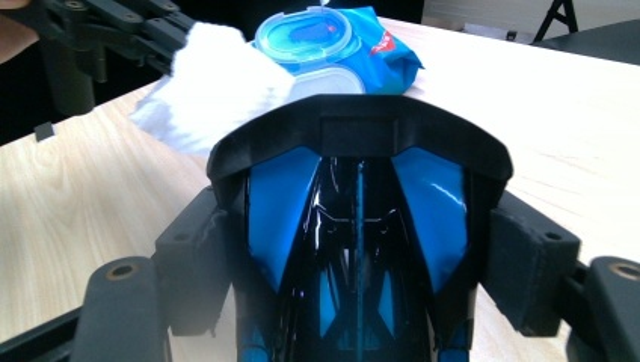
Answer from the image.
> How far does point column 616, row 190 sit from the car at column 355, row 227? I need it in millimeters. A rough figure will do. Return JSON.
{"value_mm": 254}
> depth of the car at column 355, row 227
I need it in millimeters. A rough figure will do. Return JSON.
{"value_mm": 78}
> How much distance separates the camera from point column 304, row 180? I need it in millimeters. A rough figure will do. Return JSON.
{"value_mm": 73}
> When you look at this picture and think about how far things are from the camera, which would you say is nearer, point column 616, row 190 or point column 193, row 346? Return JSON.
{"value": "point column 193, row 346"}
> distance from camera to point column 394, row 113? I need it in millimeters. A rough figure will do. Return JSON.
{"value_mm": 68}
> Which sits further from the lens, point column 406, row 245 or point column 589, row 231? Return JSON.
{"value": "point column 589, row 231"}
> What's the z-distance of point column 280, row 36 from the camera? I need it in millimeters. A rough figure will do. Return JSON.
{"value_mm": 351}
